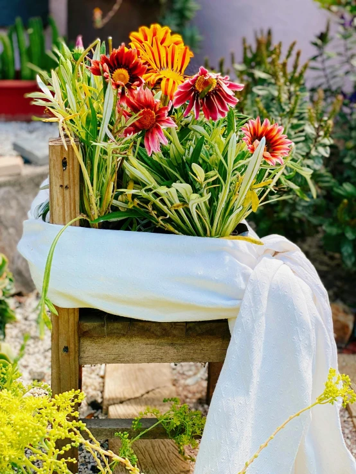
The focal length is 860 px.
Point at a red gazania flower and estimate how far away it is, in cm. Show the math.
Position in the image: (207, 94)
Edges: (174, 95), (243, 88)
Size in pixels = √((243 − 174)² + (95 − 88)²) = 69 px
True size ≈ 7.7 cm
Distance = focal length × true size / size in pixels = 860 × 7.7 / 69 = 96.0 cm
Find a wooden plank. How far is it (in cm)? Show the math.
Position in the image: (150, 341)
Edges: (80, 340), (228, 341)
Size in pixels = √((228 − 80)² + (341 − 340)²) = 148 px
True size ≈ 18.3 cm
Distance = focal length × true size / size in pixels = 860 × 18.3 / 148 = 106.3 cm
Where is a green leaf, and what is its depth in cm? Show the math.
Position in the image: (119, 215)
Edges: (90, 220), (141, 212)
Size in pixels = √((141 − 90)² + (220 − 212)²) = 52 px
True size ≈ 6.1 cm
Distance = focal length × true size / size in pixels = 860 × 6.1 / 52 = 100.9 cm
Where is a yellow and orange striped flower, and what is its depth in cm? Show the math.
Position in the image: (165, 66)
Edges: (157, 38), (172, 98)
Size in pixels = √((172 − 157)² + (98 − 38)²) = 62 px
True size ≈ 7.1 cm
Distance = focal length × true size / size in pixels = 860 × 7.1 / 62 = 98.5 cm
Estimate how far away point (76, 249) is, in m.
1.001
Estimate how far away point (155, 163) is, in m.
1.019
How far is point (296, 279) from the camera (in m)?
1.025
